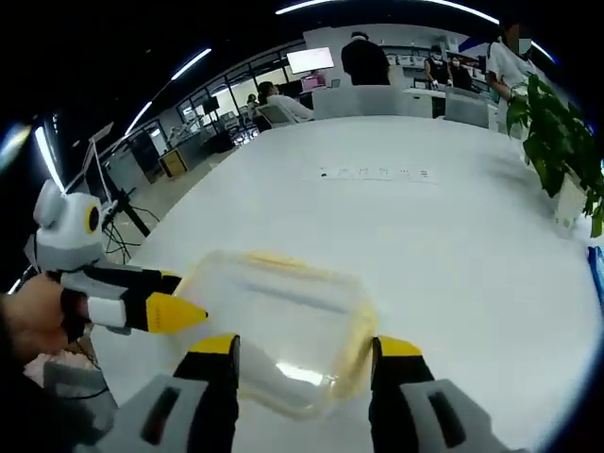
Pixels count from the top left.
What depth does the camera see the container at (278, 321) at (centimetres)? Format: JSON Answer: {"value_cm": 18.0}
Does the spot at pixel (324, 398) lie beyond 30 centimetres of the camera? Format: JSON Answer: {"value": false}
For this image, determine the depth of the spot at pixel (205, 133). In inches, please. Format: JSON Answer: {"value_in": 155.3}
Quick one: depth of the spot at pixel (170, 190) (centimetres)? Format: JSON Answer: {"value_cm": 327.9}
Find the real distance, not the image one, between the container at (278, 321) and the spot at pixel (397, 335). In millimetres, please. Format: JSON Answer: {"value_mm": 117}
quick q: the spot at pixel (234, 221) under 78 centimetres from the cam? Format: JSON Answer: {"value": true}
